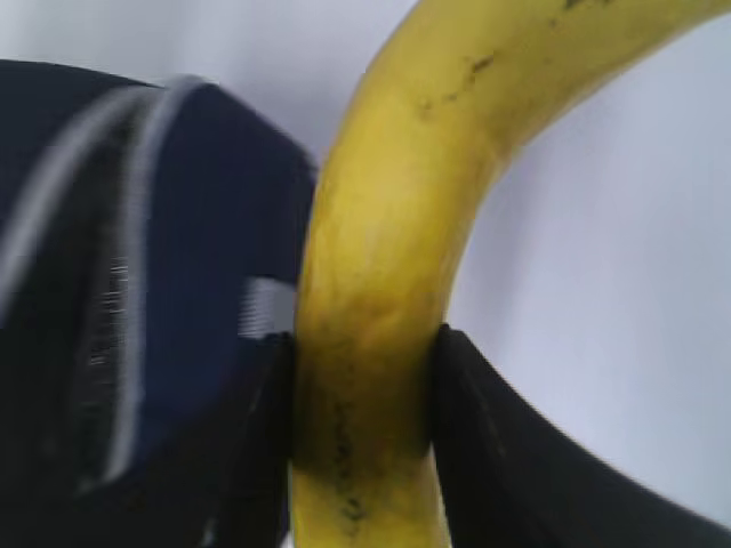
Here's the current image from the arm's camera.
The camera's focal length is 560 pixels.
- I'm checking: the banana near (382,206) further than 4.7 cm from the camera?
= yes
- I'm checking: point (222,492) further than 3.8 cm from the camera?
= yes
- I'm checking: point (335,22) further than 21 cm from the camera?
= yes
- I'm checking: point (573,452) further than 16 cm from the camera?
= no
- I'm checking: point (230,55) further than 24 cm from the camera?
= yes
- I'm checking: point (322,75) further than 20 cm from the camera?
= yes
